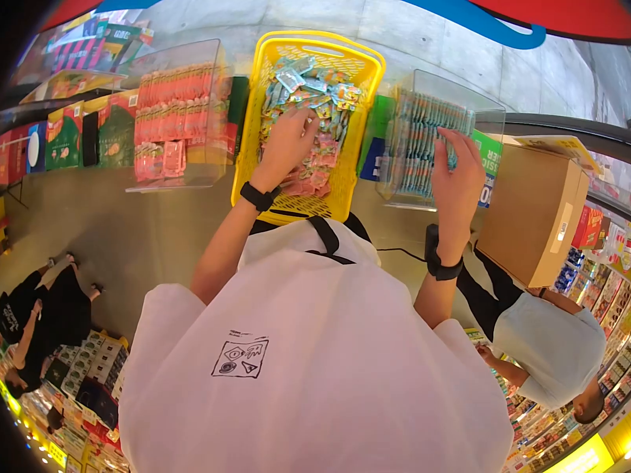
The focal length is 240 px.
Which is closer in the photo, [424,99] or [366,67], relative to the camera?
[424,99]

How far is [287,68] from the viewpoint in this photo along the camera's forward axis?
546 mm

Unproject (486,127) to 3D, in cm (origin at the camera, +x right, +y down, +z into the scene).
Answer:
(64.2, -43.4, 69.0)

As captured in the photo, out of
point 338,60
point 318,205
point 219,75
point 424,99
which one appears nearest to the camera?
point 219,75

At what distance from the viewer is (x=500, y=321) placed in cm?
90.9

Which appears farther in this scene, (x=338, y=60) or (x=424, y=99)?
(x=338, y=60)

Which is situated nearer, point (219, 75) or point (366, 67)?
point (219, 75)

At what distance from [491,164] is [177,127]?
2.760 feet

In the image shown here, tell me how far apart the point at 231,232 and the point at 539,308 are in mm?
1332

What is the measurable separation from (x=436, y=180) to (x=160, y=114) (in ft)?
1.90

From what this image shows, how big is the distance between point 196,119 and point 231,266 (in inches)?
12.59

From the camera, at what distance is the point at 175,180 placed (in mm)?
510

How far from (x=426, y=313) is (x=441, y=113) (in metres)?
0.45

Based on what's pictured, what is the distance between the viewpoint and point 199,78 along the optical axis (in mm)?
389

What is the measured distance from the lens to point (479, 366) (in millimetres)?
230

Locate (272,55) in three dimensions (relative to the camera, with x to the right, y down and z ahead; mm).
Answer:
(-126, -478, 502)

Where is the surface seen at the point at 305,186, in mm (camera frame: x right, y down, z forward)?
(-36, -162, 786)

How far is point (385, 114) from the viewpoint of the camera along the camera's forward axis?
50.4 centimetres

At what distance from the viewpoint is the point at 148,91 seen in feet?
1.25

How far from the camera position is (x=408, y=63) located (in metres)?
1.10

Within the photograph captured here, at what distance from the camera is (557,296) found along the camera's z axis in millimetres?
701

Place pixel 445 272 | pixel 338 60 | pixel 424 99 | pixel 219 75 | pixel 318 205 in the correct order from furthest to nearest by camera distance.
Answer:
1. pixel 318 205
2. pixel 338 60
3. pixel 424 99
4. pixel 219 75
5. pixel 445 272

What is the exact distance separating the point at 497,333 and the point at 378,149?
1091 mm
